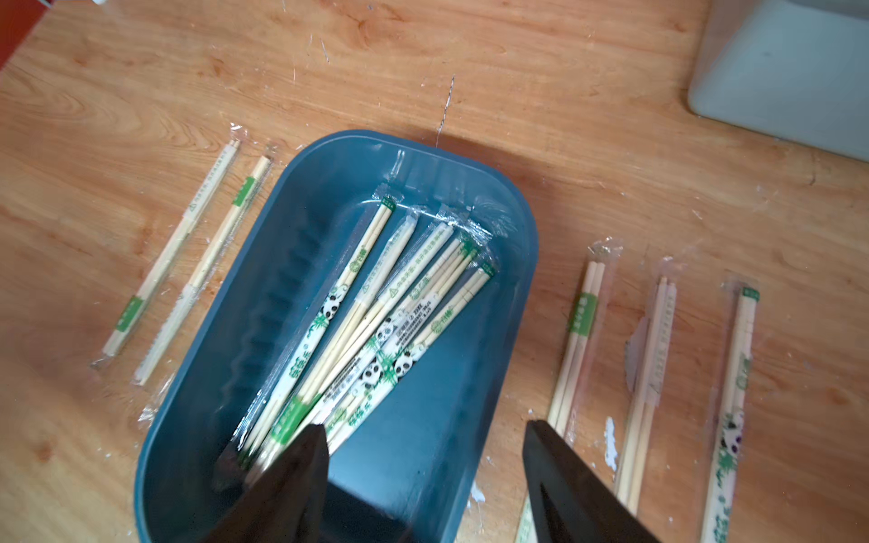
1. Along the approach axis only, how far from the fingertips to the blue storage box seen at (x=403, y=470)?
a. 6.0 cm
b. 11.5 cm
a
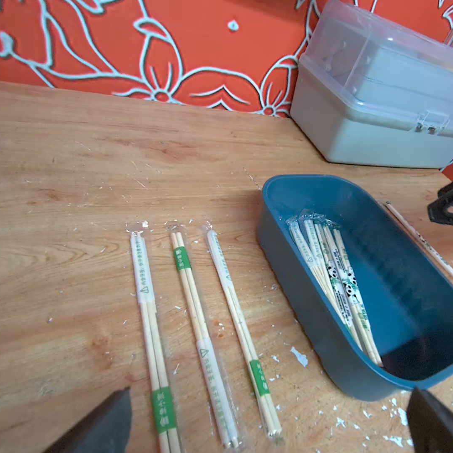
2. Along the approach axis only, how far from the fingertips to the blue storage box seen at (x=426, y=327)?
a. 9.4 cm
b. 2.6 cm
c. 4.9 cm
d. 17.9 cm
d
